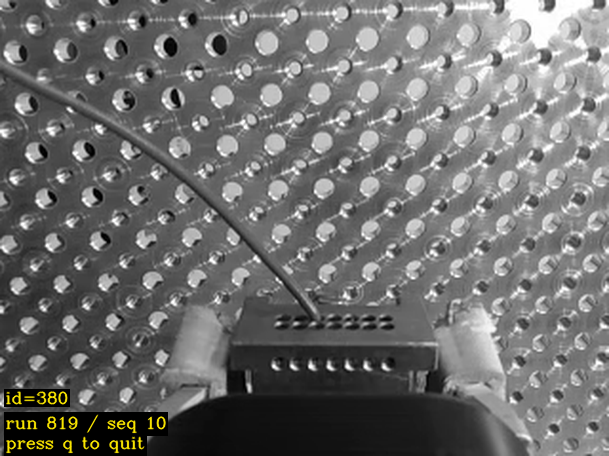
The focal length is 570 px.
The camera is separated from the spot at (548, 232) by 25.9 cm.
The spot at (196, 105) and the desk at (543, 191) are 15.6 cm apart.
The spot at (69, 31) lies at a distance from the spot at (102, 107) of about 3.1 cm.
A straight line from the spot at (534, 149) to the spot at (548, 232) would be 4.0 cm long.
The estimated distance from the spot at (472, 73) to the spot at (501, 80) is 1.3 cm.
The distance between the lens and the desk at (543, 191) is 25.4 cm.
